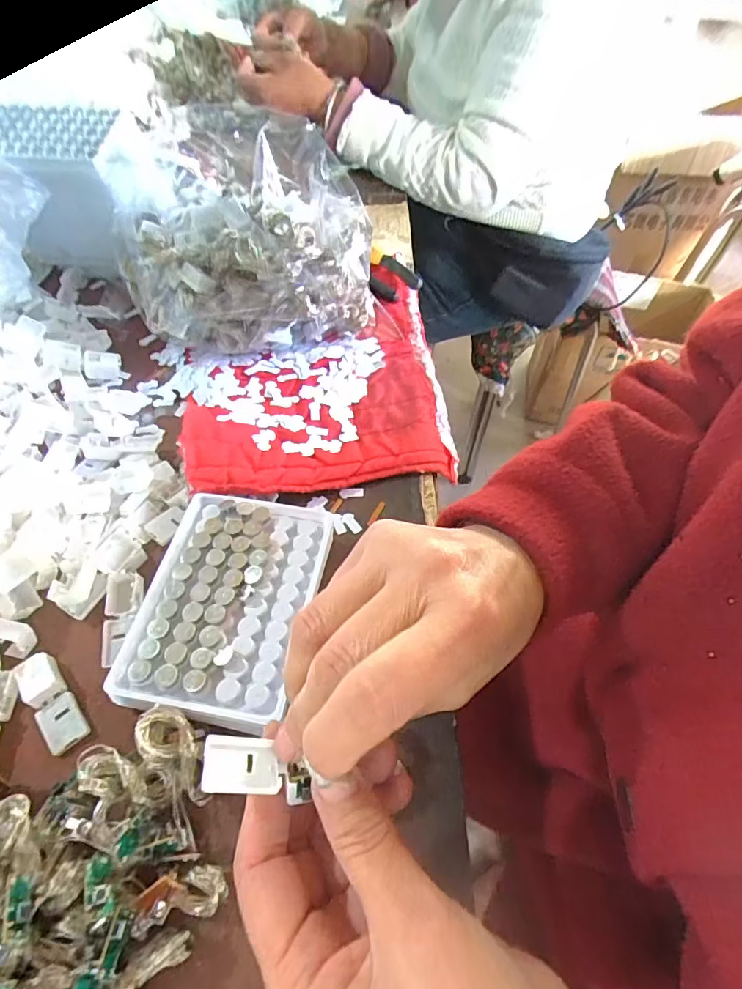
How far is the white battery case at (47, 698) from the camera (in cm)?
27.0
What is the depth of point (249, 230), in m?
0.38
